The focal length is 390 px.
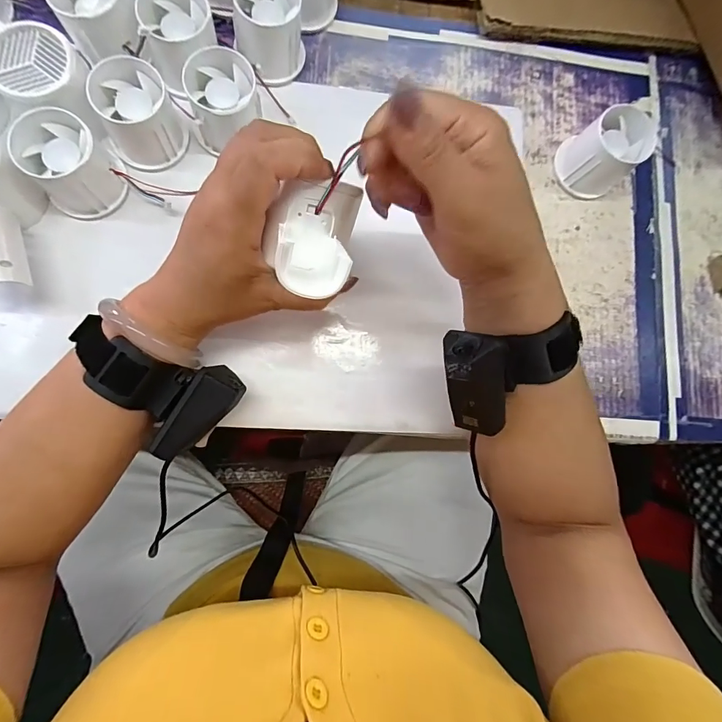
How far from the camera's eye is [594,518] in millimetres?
285

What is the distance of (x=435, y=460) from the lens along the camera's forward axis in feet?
1.45

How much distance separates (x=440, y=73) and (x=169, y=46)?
0.741ft

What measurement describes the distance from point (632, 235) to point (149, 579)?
58.1cm

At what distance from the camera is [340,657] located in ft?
0.73

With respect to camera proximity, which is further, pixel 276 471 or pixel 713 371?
pixel 276 471

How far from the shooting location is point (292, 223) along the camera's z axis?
0.22 meters

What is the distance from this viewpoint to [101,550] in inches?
16.18

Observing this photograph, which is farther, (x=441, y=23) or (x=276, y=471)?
(x=276, y=471)

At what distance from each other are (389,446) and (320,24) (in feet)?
1.38

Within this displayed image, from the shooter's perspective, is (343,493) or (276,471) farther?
(276,471)

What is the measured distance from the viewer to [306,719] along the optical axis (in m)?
0.20

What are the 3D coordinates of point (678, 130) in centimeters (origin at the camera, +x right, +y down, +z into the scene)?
(29.9, -22.0, 38.5)

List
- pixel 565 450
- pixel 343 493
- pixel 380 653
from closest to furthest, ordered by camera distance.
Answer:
1. pixel 380 653
2. pixel 565 450
3. pixel 343 493

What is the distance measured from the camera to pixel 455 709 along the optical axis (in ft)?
0.67

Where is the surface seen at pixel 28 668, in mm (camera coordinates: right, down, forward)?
(-192, 177, 222)

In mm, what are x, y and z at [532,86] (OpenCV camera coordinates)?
(156, -252, 364)

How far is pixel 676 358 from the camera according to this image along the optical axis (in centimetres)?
36.5

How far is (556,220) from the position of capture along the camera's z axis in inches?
14.02

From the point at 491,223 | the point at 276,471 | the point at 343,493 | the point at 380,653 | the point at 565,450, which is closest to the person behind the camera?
the point at 491,223

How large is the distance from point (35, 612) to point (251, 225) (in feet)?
0.89

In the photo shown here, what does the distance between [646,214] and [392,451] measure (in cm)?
34.1

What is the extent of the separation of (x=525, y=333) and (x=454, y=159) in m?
0.11
